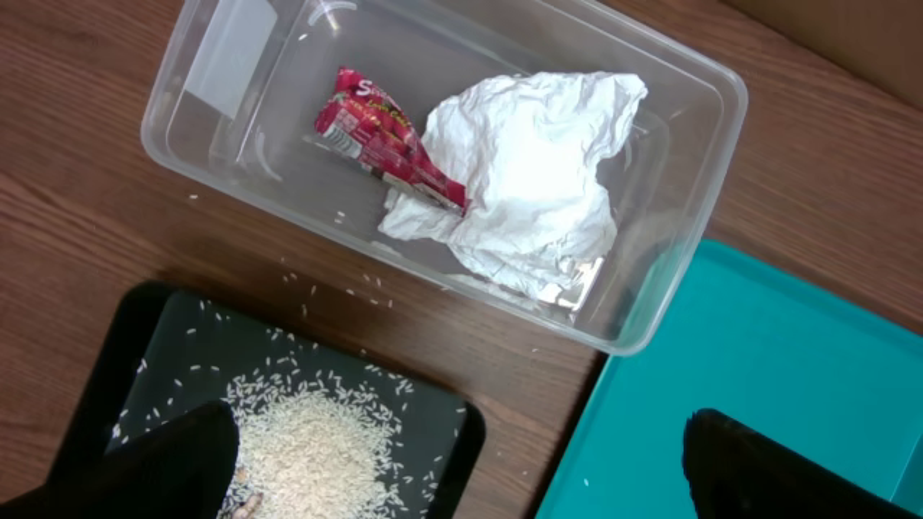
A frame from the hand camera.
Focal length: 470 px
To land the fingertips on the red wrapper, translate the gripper 0.07 m to the left, 0.01 m up and 0.28 m forward.
